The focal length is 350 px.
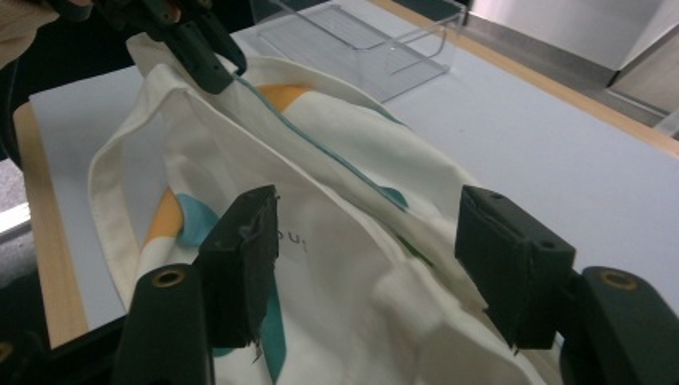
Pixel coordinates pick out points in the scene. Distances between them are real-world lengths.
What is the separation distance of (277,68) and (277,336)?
208 mm

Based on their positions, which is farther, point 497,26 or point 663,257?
point 497,26

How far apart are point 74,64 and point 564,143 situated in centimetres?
66.1

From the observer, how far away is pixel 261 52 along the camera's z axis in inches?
18.84

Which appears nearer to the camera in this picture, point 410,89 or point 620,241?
point 620,241

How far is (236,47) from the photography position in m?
0.228

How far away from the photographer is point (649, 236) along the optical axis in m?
0.283

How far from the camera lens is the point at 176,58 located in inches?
8.24

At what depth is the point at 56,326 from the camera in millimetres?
280

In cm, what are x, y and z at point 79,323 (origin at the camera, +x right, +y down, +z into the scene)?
(-20.9, 10.6, 27.8)

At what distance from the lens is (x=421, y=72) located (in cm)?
40.7

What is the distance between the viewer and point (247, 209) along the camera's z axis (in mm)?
86

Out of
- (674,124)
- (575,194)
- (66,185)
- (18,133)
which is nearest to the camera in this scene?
(575,194)

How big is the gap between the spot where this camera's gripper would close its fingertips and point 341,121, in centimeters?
18.2

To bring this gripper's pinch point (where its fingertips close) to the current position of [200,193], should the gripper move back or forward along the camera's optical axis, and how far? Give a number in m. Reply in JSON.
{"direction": "forward", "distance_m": 0.154}

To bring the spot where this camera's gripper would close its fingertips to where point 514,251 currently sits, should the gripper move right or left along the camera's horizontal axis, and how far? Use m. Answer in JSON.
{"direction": "right", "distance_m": 0.029}

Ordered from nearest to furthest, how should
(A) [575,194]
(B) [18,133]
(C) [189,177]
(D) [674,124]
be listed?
(C) [189,177] < (A) [575,194] < (B) [18,133] < (D) [674,124]

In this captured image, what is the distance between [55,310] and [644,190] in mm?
524

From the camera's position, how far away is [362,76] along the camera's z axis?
1.157 ft

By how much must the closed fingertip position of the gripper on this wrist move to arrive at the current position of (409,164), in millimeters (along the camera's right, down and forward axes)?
(45, -28, 156)

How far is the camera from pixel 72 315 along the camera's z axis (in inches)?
11.15

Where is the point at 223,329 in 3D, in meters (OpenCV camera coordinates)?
(-0.024, 0.028, 0.071)

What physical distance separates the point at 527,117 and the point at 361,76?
7.46 inches

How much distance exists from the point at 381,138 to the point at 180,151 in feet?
0.510

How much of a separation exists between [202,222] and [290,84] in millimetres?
135

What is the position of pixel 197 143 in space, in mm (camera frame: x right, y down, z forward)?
(-103, -35, 254)

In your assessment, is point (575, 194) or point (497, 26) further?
point (497, 26)
